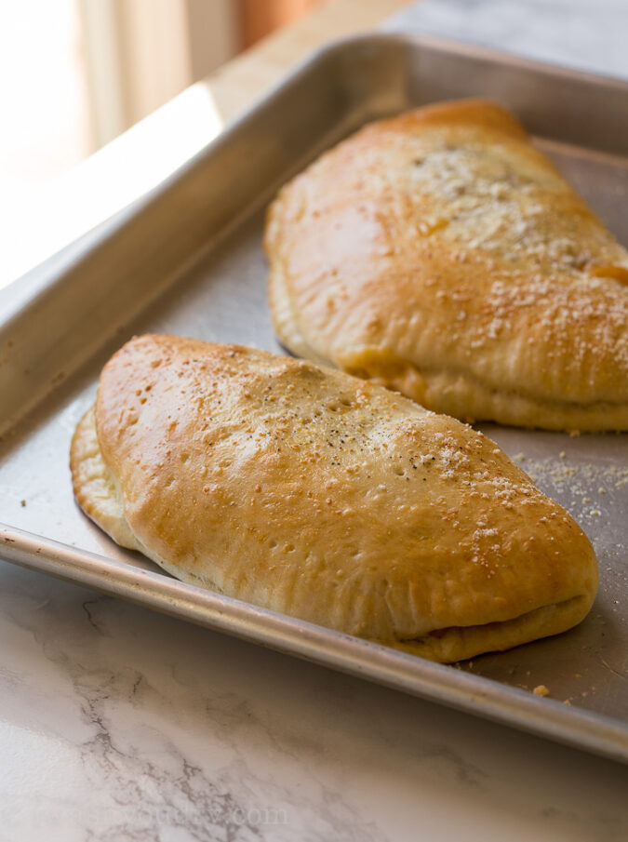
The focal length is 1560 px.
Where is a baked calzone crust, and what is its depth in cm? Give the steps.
Position in the image: (324, 500)
Edge pixels: (89, 414), (592, 596)
Size in the image = √((592 - 89)² + (596 - 414)²) = 535 px
Actual size ≈ 19.0 cm
Depth = focal length × actual size / size in the image = 1560 × 19.0 / 535 = 55.4 cm
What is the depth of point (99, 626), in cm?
54.8
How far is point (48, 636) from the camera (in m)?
0.54
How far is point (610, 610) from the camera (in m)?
0.56
